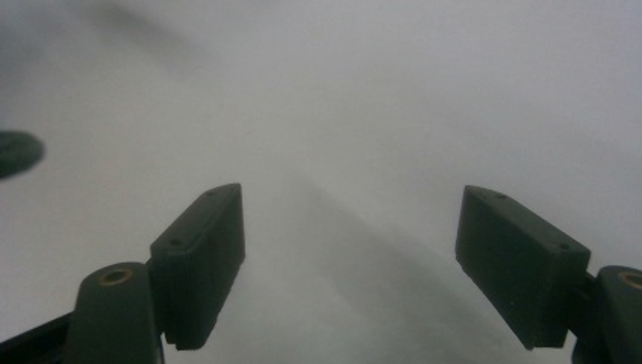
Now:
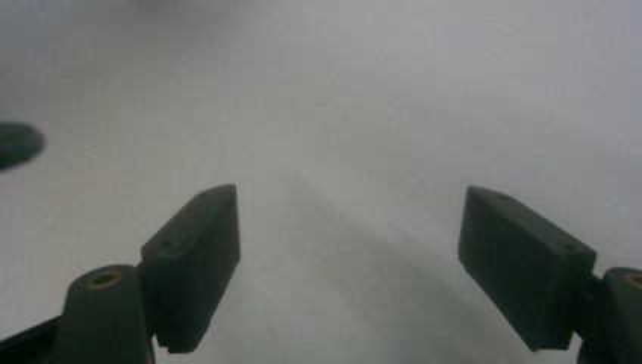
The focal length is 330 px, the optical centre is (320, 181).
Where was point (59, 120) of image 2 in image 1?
[64, 124]
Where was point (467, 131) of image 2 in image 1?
[495, 163]
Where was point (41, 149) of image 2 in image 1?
[41, 157]
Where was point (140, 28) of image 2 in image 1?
[149, 26]
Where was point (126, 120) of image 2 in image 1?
[134, 129]
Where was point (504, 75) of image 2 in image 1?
[537, 103]
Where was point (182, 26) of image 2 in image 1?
[194, 27]
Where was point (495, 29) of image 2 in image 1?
[528, 51]
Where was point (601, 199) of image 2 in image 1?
[639, 248]
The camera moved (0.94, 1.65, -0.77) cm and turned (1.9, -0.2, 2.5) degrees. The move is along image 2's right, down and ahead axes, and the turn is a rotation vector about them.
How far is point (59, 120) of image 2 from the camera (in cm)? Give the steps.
In image 1: (64, 124)
Lens distortion: small
With the camera's turn undone = (64, 124) rotated by (-1.9, 0.2, -2.5) degrees = (65, 146)
Parallax in y = 146 − 120 = 26 px
Pixels from centre = 146 − 181 = -35 px
Depth = (focal length × move down − pixels from centre × move ahead) ÷ parallax = (330 × 1.65 − (-35) × (-0.77)) ÷ 26 = (544.5 − 26.95) ÷ 26 = 517.55 ÷ 26 = 19.9 cm
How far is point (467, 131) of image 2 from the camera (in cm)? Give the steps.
In image 1: (495, 163)
Lens distortion: small
With the camera's turn undone = (495, 163) rotated by (-1.9, 0.2, -2.5) degrees = (495, 166)
Parallax in y = 166 − 131 = 35 px
Pixels from centre = 166 − 181 = -15 px
Depth = (focal length × move down − pixels from centre × move ahead) ÷ parallax = (330 × 1.65 − (-15) × (-0.77)) ÷ 35 = (544.5 − 11.55) ÷ 35 = 532.95 ÷ 35 = 15.2 cm
